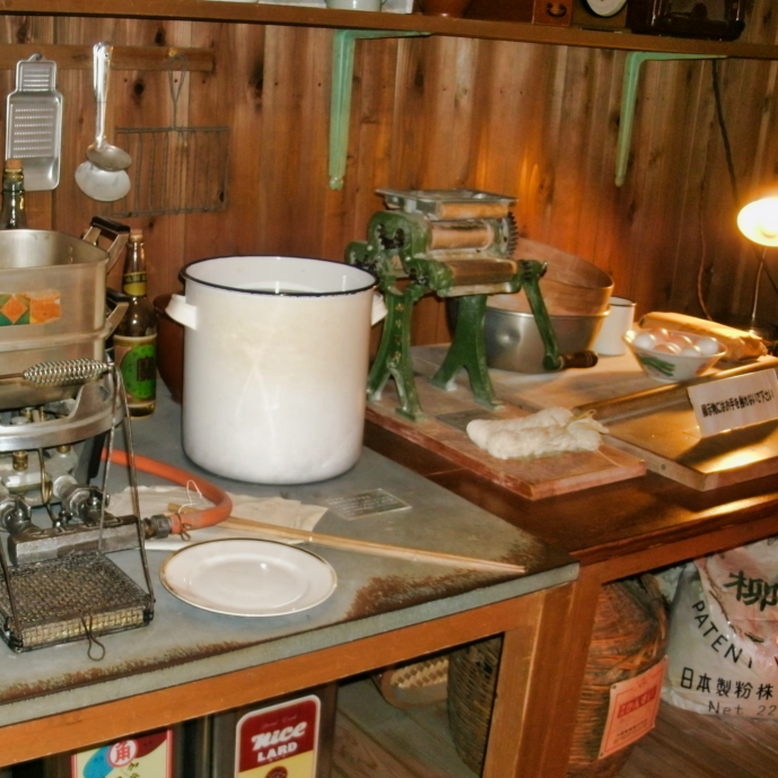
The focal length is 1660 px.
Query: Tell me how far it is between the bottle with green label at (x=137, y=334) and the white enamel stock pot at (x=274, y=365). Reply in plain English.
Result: The real-world distance between the bottle with green label at (x=137, y=334) and the white enamel stock pot at (x=274, y=365) is approximately 33 cm.
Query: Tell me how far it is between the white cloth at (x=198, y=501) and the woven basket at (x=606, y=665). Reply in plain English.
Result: The real-world distance between the white cloth at (x=198, y=501) and the woven basket at (x=606, y=665) is approximately 74 cm.
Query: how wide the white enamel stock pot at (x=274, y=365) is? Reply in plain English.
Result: The width across the white enamel stock pot at (x=274, y=365) works out to 32 cm.
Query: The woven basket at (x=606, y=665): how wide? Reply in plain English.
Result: The woven basket at (x=606, y=665) measures 39 cm across.
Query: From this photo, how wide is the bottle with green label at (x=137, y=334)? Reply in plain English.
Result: Width-wise, the bottle with green label at (x=137, y=334) comes in at 6 cm.
